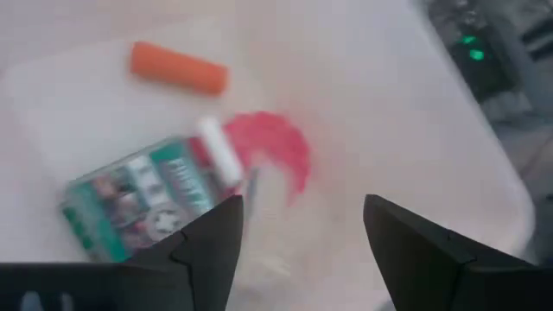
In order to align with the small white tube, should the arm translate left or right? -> left
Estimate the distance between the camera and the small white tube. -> roughly 296 millimetres
